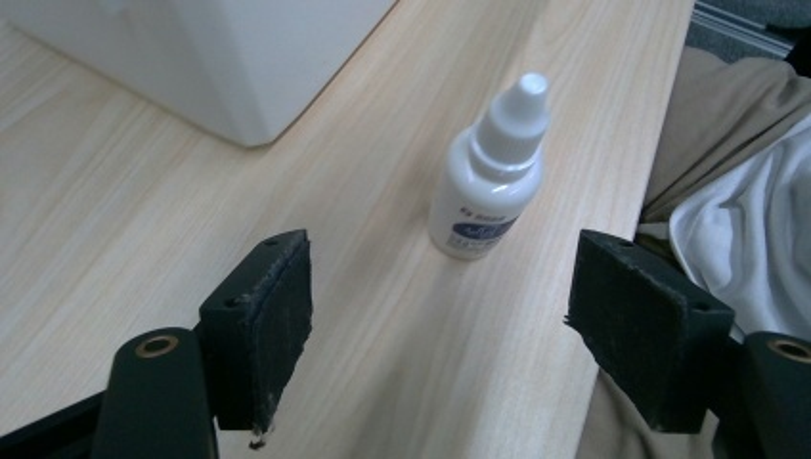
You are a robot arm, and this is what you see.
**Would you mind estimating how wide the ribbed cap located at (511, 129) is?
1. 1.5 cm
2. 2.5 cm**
1. 1.5 cm

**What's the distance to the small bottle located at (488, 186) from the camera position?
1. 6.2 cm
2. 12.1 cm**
2. 12.1 cm

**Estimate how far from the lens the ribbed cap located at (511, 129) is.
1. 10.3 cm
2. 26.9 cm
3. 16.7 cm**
1. 10.3 cm

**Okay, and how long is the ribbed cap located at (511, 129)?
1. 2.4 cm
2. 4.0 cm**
1. 2.4 cm

